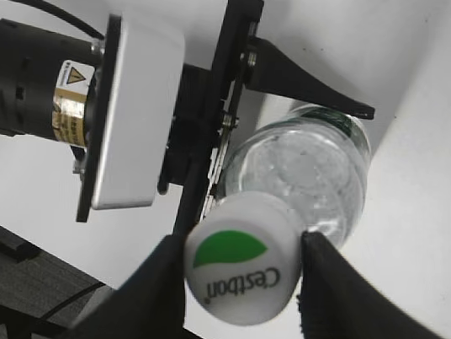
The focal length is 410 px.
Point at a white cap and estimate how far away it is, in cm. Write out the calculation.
Position in the image: (242, 266)
Edges: (238, 324), (245, 191)
Apparent size = √((245 - 238)² + (324 - 191)²) = 133 px
Real size ≈ 3.6 cm
Distance from the camera = focal length · real size / apparent size = 410 · 3.6 / 133 = 11.1 cm
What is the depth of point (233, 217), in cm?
10.7
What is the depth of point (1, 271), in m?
1.53
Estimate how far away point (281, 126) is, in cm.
16.3
